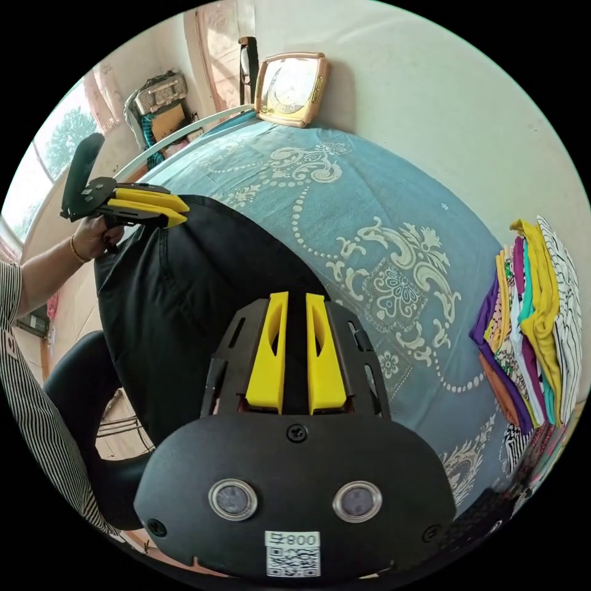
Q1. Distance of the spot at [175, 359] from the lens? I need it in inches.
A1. 11 in

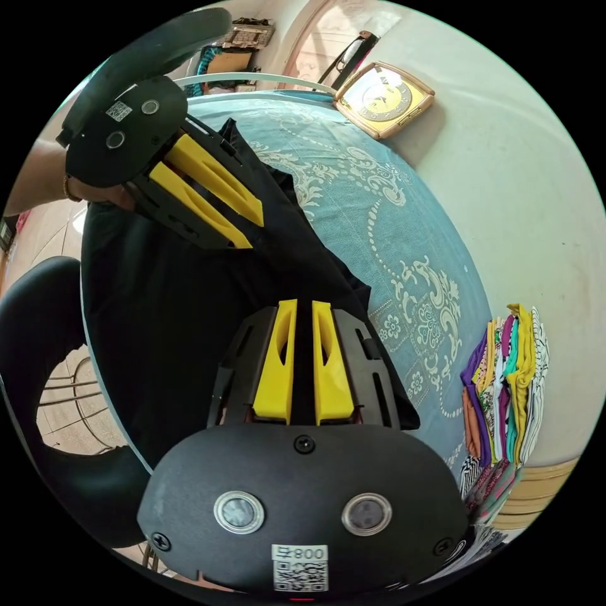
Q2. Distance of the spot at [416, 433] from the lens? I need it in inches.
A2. 11 in

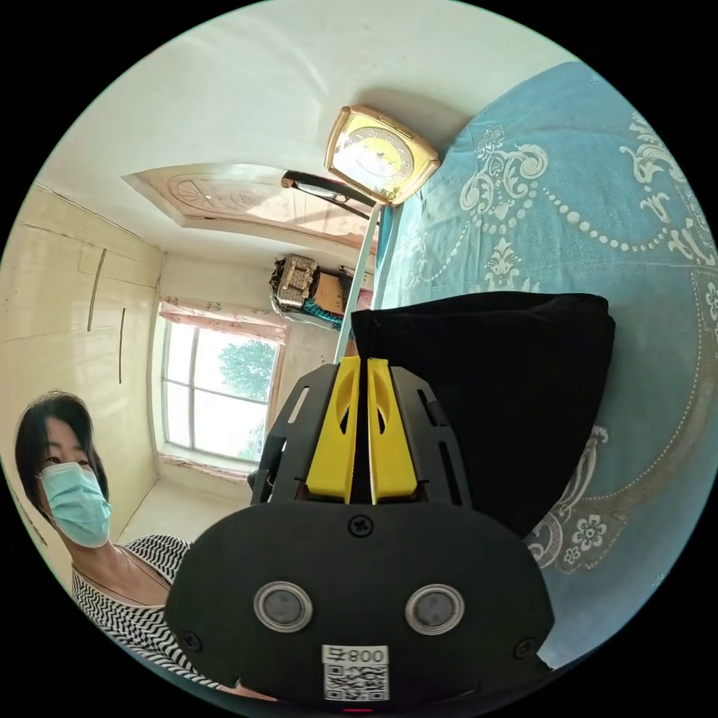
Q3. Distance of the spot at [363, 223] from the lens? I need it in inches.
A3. 62 in

